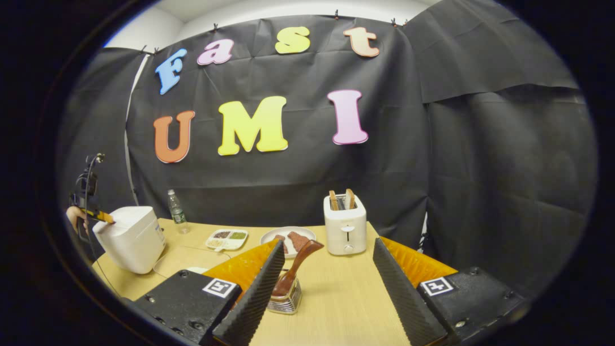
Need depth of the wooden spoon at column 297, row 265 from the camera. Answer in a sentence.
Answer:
The z-distance from the camera to the wooden spoon at column 297, row 265 is 0.335 m.
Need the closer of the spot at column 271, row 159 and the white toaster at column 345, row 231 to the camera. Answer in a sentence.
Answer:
When the spot at column 271, row 159 and the white toaster at column 345, row 231 are compared by distance to the camera, the closer is the white toaster at column 345, row 231.
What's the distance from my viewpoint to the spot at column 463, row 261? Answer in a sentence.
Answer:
In camera coordinates, the spot at column 463, row 261 has a depth of 0.525 m.
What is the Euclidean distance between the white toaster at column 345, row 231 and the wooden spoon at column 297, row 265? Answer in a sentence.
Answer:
A straight line from the white toaster at column 345, row 231 to the wooden spoon at column 297, row 265 would be 0.207 m long.
